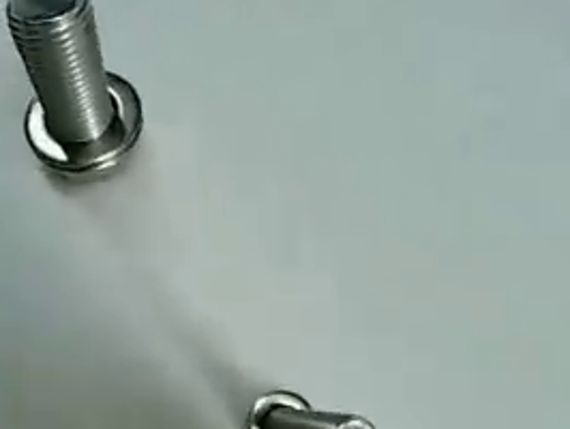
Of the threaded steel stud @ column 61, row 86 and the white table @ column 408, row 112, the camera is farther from the white table.
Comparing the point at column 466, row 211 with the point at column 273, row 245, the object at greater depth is the point at column 466, row 211.
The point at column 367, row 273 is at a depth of 14.9 centimeters.
